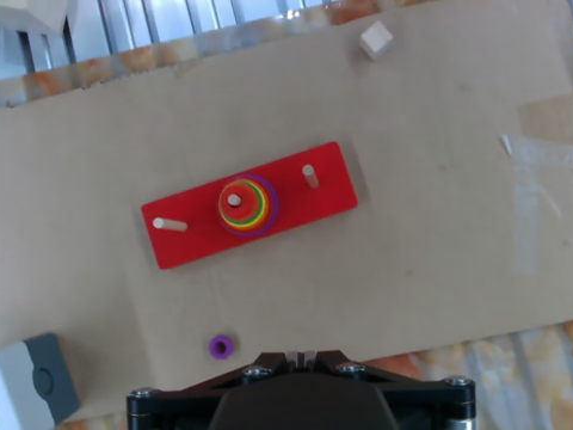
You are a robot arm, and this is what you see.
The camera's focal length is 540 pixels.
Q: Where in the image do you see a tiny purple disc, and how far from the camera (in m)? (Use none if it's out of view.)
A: (221, 346), 0.47 m
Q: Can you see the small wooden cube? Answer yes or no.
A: yes
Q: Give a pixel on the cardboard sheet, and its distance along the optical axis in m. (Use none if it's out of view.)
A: (468, 215), 0.46 m
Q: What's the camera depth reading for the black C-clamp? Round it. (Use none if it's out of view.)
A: none
